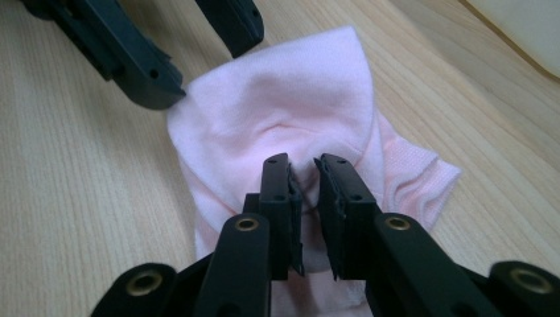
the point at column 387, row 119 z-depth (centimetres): 14
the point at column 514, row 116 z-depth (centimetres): 14
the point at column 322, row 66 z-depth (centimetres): 9
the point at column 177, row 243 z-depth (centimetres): 11
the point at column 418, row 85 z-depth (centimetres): 15
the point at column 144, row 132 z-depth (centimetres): 13
